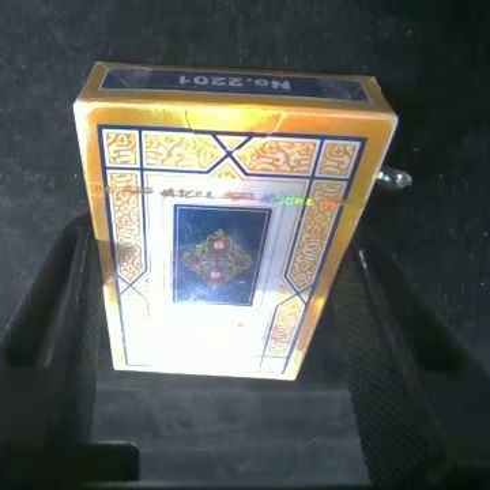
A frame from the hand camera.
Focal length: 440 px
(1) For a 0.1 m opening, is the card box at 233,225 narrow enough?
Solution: Yes.
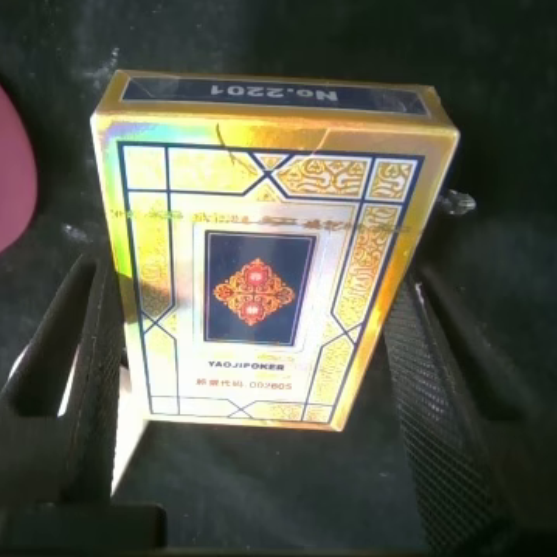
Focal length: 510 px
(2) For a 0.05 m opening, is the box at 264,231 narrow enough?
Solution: No.
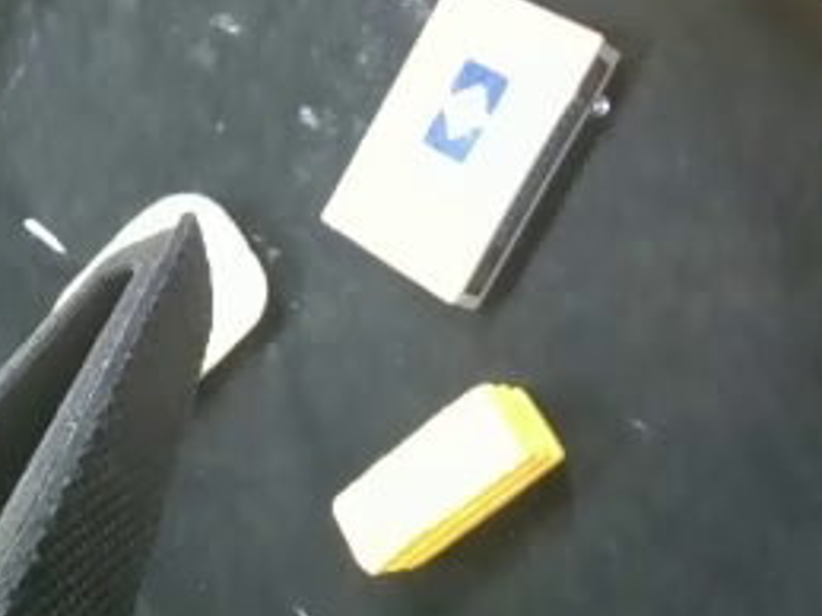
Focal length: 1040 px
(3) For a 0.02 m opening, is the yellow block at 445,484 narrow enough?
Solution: No.
